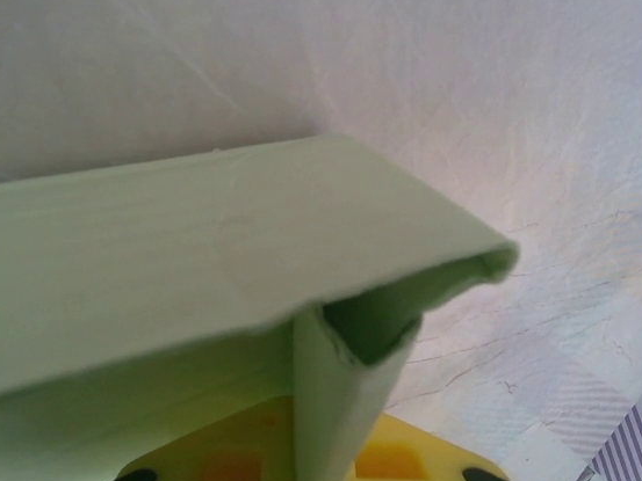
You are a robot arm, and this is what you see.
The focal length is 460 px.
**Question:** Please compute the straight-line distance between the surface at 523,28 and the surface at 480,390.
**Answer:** 12.6 centimetres

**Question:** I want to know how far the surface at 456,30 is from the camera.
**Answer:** 7.5 centimetres

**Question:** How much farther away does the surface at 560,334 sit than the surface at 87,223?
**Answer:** 13.8 centimetres

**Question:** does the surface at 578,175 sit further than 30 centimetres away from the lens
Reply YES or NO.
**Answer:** NO

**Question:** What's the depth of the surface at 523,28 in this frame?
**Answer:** 8.3 centimetres

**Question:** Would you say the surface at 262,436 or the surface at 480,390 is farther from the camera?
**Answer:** the surface at 480,390

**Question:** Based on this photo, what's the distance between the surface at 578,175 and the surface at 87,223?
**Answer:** 12.2 centimetres

